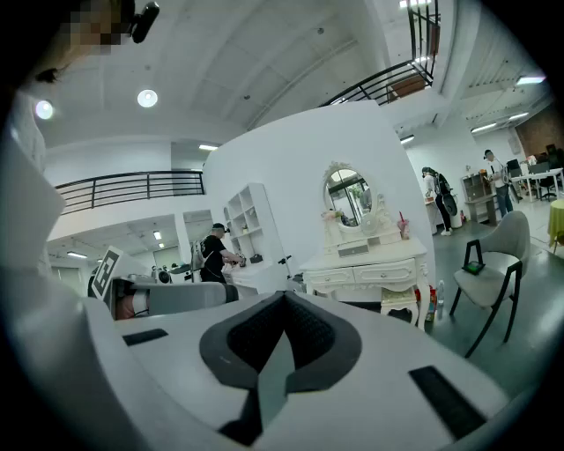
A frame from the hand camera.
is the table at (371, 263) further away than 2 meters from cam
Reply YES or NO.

NO

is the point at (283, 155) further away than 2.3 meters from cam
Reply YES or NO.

NO

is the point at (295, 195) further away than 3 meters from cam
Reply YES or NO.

NO

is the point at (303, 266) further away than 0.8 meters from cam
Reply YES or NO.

YES

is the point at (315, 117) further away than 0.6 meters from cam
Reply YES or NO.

YES

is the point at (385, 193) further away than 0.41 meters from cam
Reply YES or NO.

YES

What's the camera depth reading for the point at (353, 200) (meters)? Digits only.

1.2

